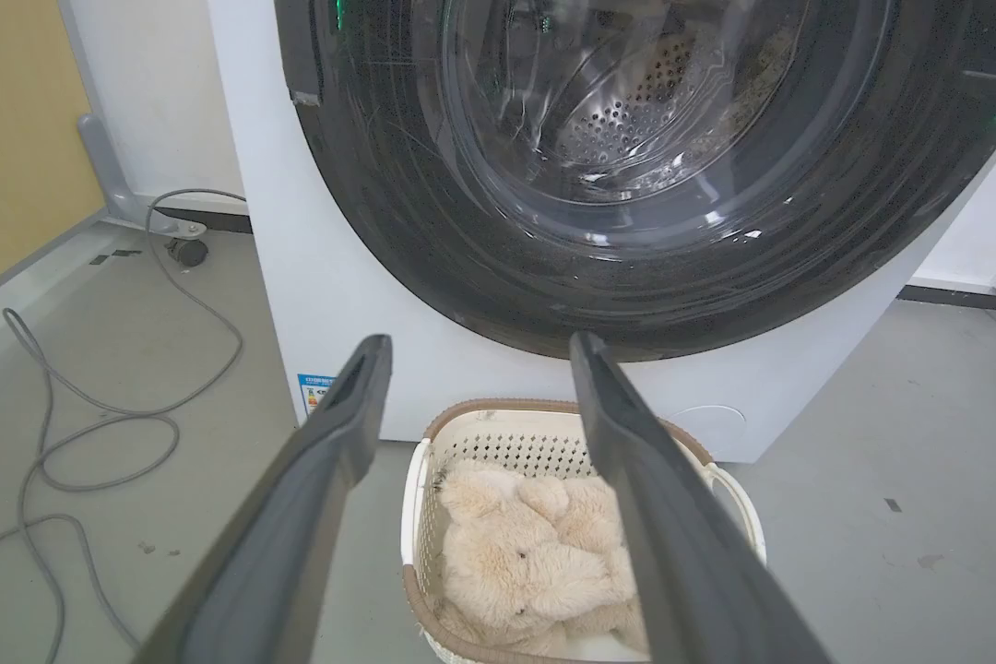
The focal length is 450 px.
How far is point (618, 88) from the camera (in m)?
0.366
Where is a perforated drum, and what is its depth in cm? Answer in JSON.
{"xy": [632, 128], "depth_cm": 38.4}
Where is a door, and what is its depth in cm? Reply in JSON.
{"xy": [420, 212], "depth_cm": 34.3}
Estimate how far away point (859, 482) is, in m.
0.645
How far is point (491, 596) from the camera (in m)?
0.361
